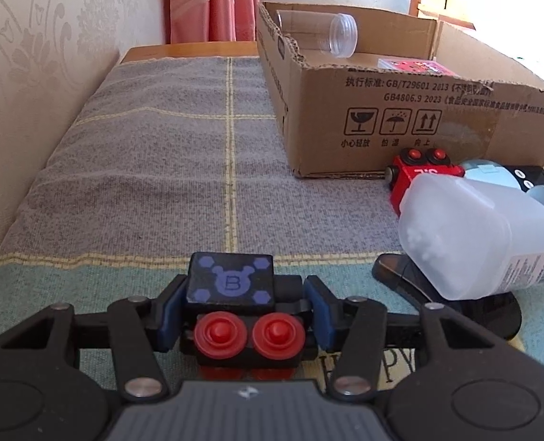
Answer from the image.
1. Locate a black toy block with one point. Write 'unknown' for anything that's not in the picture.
(238, 308)
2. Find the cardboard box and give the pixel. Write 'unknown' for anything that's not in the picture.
(418, 117)
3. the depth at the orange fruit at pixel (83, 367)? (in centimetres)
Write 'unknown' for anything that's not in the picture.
unknown
